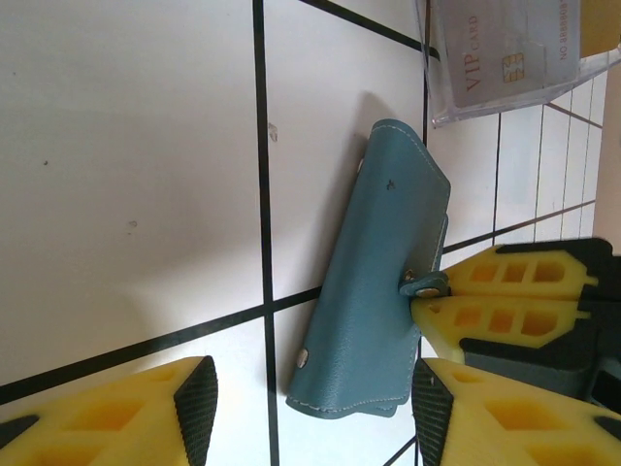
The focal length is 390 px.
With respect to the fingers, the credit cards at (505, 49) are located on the right.
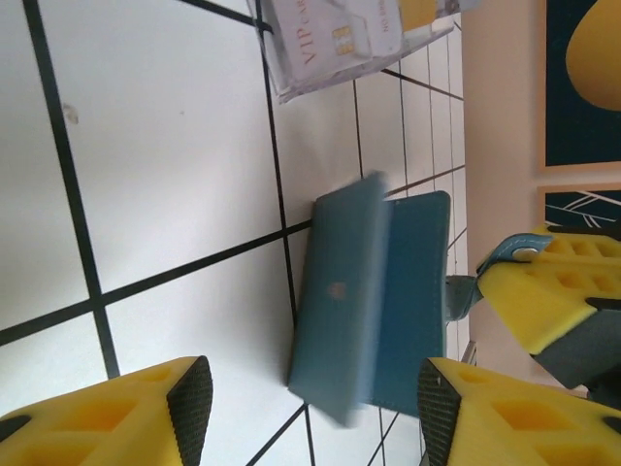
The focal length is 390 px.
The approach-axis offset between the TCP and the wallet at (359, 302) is 0.057 m.
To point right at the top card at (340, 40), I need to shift 0.012 m to the right and 0.075 m up.
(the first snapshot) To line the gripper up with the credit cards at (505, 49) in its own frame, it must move 0.071 m up.
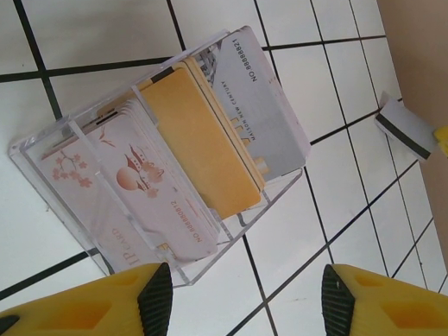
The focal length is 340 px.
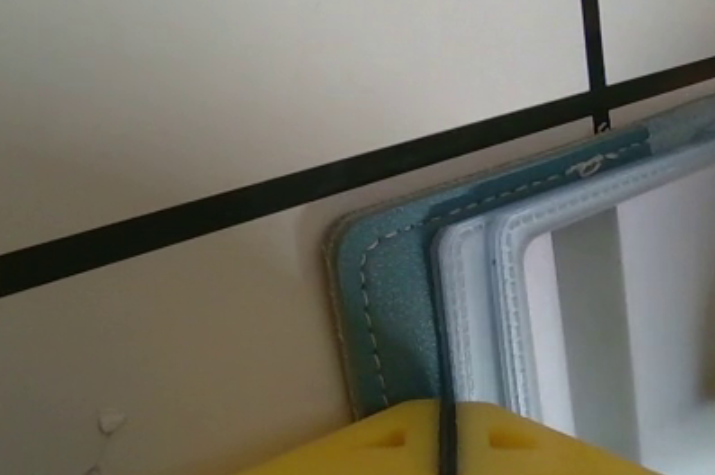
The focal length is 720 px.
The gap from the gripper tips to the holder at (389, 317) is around 0.019 m.
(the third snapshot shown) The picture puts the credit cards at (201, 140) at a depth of 0.181 m.
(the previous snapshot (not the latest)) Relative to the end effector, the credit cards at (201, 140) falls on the left.
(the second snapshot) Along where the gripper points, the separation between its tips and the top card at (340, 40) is 0.132 m.
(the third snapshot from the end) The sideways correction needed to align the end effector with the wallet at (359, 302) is 0.018 m to the right.
